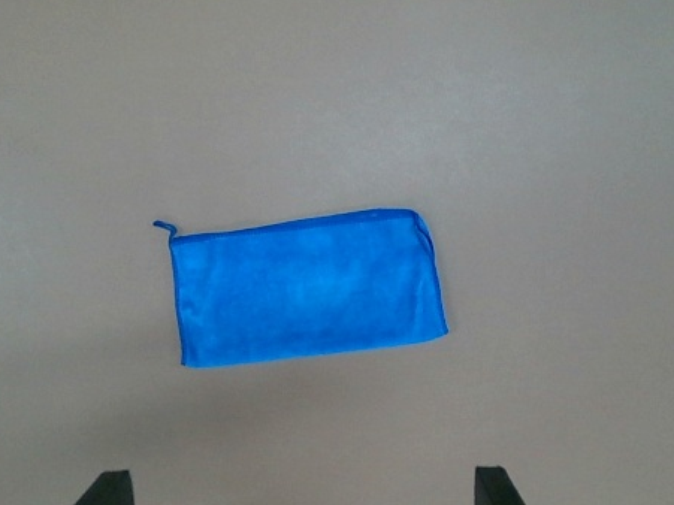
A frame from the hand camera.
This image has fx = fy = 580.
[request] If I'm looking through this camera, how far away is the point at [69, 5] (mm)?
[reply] 626
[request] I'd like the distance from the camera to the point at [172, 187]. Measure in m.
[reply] 0.638
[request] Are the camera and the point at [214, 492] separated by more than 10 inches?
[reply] yes
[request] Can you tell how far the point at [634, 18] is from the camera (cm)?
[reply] 62.3
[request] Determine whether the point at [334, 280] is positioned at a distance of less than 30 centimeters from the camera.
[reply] no
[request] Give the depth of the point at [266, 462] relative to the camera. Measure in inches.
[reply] 25.9
